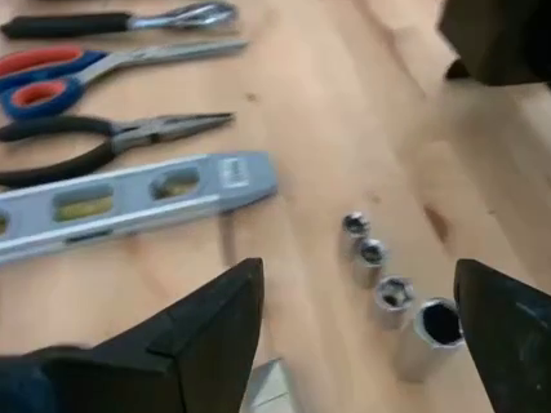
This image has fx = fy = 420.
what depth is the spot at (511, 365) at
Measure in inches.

~3.0 in

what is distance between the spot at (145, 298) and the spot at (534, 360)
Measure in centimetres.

~20.3 cm

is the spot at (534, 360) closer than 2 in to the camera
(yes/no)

no

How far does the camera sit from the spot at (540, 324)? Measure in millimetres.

~66 mm

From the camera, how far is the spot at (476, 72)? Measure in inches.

~10.3 in

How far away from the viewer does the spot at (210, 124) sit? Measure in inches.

~12.2 in

